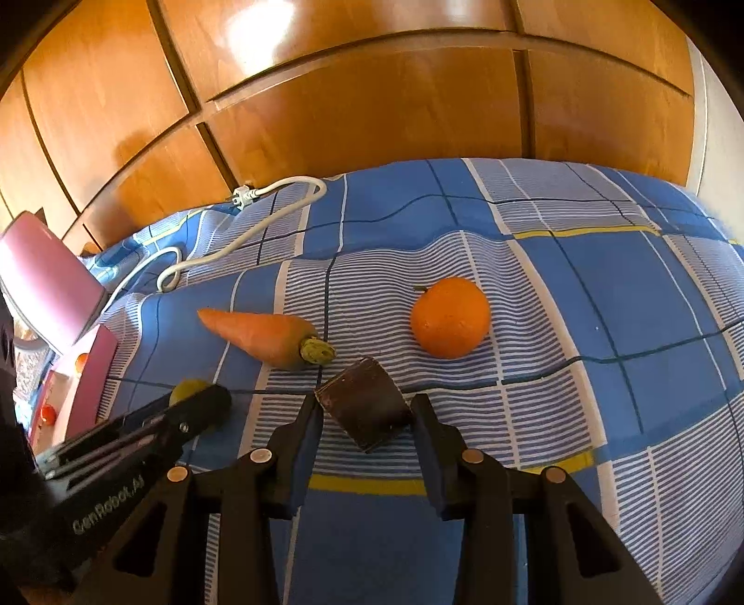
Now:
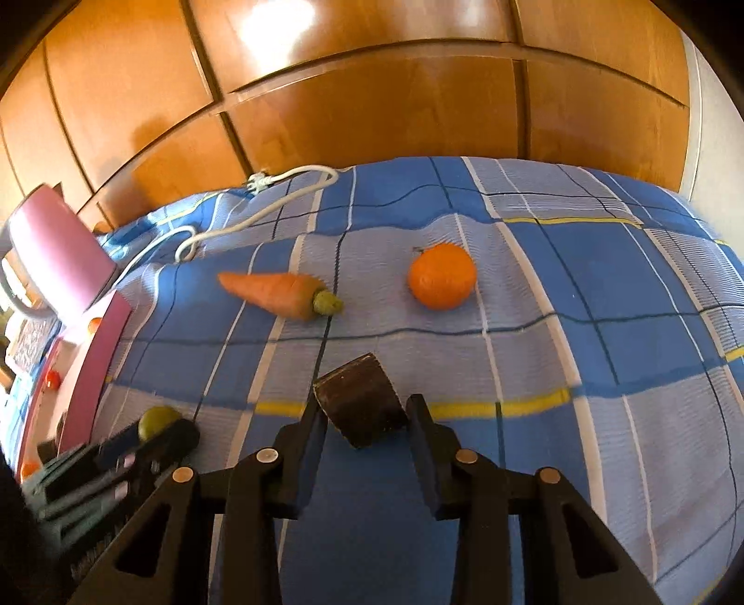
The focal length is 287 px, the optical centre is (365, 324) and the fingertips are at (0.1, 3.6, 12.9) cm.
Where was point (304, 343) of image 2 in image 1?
[294, 395]
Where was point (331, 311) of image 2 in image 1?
[321, 360]
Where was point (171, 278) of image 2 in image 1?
[154, 310]
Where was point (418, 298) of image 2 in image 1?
[422, 344]
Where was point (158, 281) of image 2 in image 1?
[141, 314]
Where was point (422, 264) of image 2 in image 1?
[425, 304]
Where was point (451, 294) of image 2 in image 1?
[461, 342]
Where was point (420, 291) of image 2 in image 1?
[424, 336]
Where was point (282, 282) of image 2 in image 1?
[266, 324]
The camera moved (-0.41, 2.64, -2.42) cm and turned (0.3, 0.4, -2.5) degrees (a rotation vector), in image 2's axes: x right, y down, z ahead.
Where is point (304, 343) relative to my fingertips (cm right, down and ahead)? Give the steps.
In image 1: (294, 395)
Lens distortion: small
Without the rotation = (294, 395) rotated by (-0.3, -0.4, 2.5) degrees = (289, 394)
Parallax in y = 394 - 343 = 51 px
Pixels from centre = 394 - 324 = 70 px
Depth = (focal length · move down - pixels from centre · move ahead) / parallax = (287 · 2.64 - 70 · (-2.42)) / 51 = (757.68 - (-169.4)) / 51 = 927.08 / 51 = 18.2 cm
Right of the camera = (x - centre x) · depth / focal length = (304 - 365) · 18.2 / 287 = -3.9 cm
Down from the camera = (y - centre y) · depth / focal length = (343 - 324) · 18.2 / 287 = 1.2 cm
Offset = (right, down, depth) - fingertips = (-3.9, 1.2, 18.2) - (0.1, 3.6, 12.9) = (-4.0, -2.4, 5.3) cm
Between the fingers? no
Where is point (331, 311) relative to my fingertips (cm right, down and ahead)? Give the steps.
In image 1: (321, 360)
Lens distortion: small
Without the rotation = (321, 360) rotated by (-0.3, -0.4, 2.5) degrees = (317, 360)
Parallax in y = 360 - 311 = 49 px
Pixels from centre = 360 - 324 = 36 px
Depth = (focal length · move down - pixels from centre · move ahead) / parallax = (287 · 2.64 - 36 · (-2.42)) / 49 = (757.68 - (-87.12)) / 49 = 844.8 / 49 = 17.2 cm
Right of the camera = (x - centre x) · depth / focal length = (331 - 365) · 17.2 / 287 = -2.0 cm
Down from the camera = (y - centre y) · depth / focal length = (311 - 324) · 17.2 / 287 = -0.8 cm
Offset = (right, down, depth) - fingertips = (-2.0, -0.8, 17.2) - (0.1, 3.6, 12.9) = (-2.1, -4.4, 4.3) cm
Between the fingers? no
